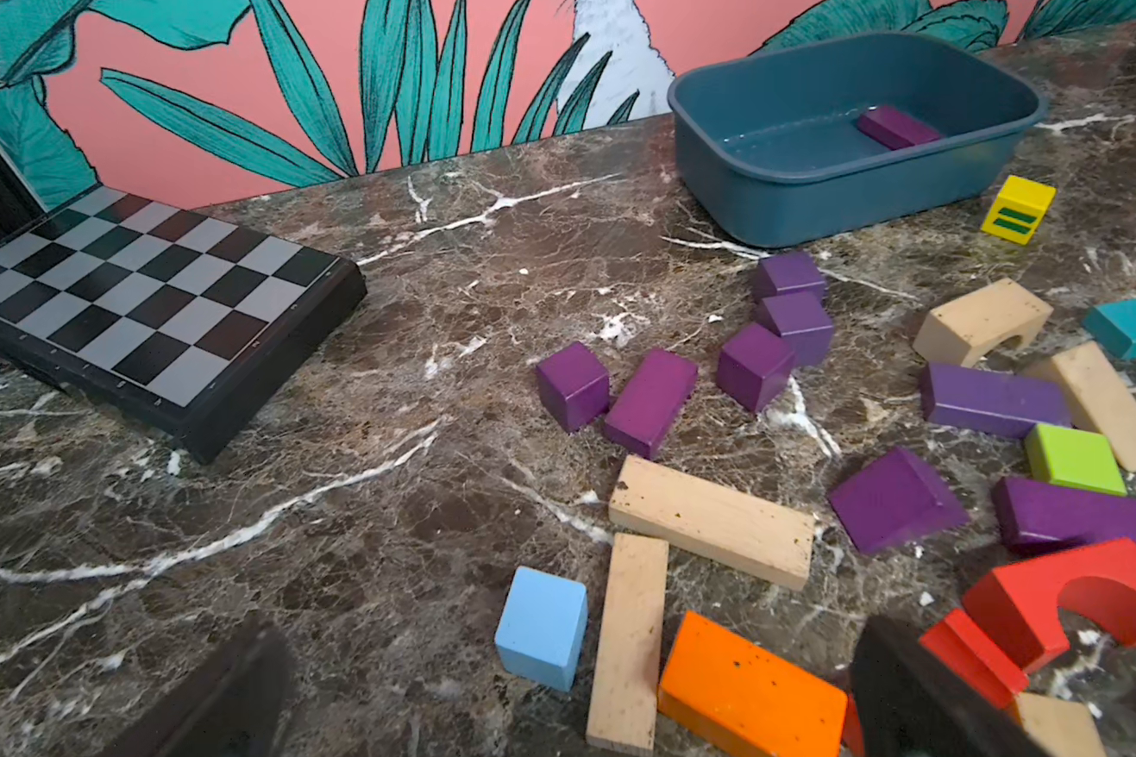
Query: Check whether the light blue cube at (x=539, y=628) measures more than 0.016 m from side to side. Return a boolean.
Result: true
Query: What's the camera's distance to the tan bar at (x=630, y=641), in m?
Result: 0.231
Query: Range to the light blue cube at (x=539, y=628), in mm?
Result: 221
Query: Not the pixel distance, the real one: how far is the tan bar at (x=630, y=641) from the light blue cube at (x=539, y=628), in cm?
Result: 3.8
